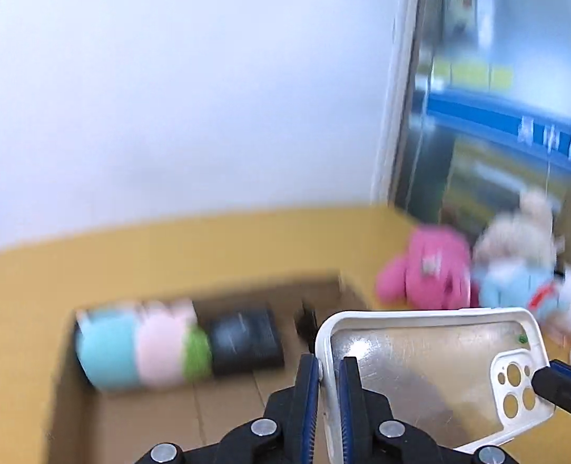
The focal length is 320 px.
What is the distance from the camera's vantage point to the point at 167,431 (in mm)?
321

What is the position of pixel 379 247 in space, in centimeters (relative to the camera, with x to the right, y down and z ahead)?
(24.2, 3.9, 81.1)

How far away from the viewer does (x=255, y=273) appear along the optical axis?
2.218ft

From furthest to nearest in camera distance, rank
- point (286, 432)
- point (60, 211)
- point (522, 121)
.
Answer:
point (60, 211) > point (522, 121) > point (286, 432)

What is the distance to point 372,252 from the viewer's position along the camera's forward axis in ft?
2.587

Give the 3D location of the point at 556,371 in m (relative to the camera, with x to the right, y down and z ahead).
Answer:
(0.158, 0.078, 0.127)

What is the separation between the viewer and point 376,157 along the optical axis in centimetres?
106.0

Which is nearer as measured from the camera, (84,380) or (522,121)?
(84,380)

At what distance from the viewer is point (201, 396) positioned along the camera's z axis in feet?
1.232

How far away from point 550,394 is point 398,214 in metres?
0.976

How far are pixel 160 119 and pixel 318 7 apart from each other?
0.540 m

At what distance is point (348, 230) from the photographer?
0.902 m

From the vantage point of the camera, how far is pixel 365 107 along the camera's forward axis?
96.9cm

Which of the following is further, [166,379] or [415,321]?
[166,379]

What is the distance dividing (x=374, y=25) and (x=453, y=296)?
2.779 ft

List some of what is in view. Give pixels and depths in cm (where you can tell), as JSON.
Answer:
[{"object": "open cardboard box", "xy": [79, 440], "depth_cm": 27.5}, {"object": "clear phone case", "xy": [427, 371]}]

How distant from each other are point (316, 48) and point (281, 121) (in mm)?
246

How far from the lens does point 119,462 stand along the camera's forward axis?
10.62 inches
